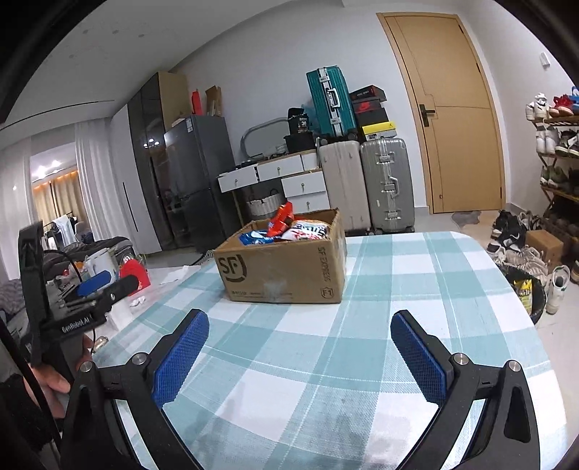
Ranking pixel (216, 394) and the cardboard box at (282, 271) by distance from the camera, which comes out farther? -> From the camera's viewpoint, the farther of pixel (216, 394) and the cardboard box at (282, 271) is the cardboard box at (282, 271).
how far is the snacks at (286, 226) from pixel (216, 394) in real life -> The distance separating pixel (216, 394) and the snacks at (286, 226) is roughly 28.6cm.
Along the viewing direction, how far away is pixel (447, 101)? -> From the look of it, pixel (447, 101) is 169.6cm from the camera.
Q: distance between pixel (360, 333) and the cardboard box at (282, 271)? -> Pixel (360, 333) and the cardboard box at (282, 271) are 15.3cm apart.
Please estimate how far pixel (238, 168) lies from pixel (447, 101). -> The segment joining pixel (238, 168) and pixel (447, 101) has a length of 262.0cm.
In three-dimensional space, how far apart are pixel (177, 106) and pixel (206, 326)? -> The segment joining pixel (177, 106) and pixel (206, 326) has a length of 347.0cm.
